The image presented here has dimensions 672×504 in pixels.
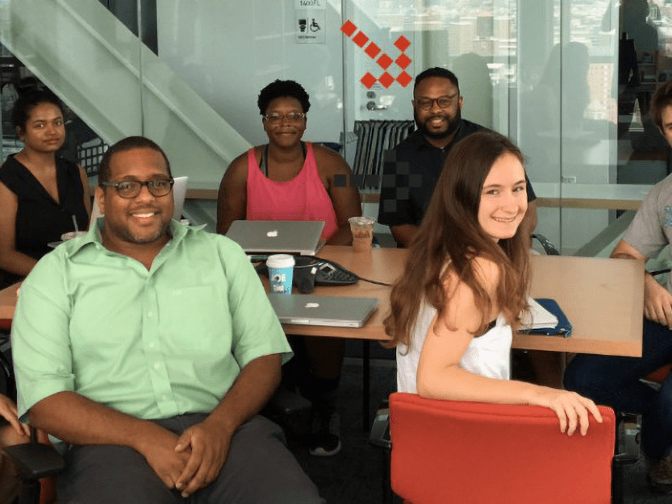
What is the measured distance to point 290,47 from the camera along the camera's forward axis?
599 centimetres

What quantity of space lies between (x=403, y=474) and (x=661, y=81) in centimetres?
403

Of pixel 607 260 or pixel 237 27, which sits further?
pixel 237 27

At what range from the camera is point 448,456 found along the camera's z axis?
1963mm

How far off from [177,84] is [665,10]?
2746 millimetres

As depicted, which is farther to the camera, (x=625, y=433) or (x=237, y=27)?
(x=237, y=27)

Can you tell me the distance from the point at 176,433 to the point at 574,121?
3.69 m

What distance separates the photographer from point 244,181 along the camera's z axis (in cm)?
456

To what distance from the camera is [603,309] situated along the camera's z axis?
3.05 meters

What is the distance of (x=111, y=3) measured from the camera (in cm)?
618

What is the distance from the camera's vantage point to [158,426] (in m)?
2.63

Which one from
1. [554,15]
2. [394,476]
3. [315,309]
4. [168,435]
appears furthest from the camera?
[554,15]

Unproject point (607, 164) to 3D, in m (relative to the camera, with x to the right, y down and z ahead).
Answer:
(1.48, -0.48, 5.75)

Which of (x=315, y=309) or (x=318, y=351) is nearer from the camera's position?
(x=315, y=309)

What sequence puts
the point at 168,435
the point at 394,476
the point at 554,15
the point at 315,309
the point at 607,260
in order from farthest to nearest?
the point at 554,15, the point at 607,260, the point at 315,309, the point at 168,435, the point at 394,476

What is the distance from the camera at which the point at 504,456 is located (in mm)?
1913

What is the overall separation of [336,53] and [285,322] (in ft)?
10.5

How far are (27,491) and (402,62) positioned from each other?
13.1ft

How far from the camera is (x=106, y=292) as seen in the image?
277cm

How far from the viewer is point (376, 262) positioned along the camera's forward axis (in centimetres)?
379

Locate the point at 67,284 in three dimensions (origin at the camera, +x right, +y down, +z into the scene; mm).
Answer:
(-696, 84, 2741)

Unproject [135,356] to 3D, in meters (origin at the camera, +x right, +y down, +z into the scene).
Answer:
(-0.52, 0.27, 2.74)

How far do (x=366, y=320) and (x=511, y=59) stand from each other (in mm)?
3081
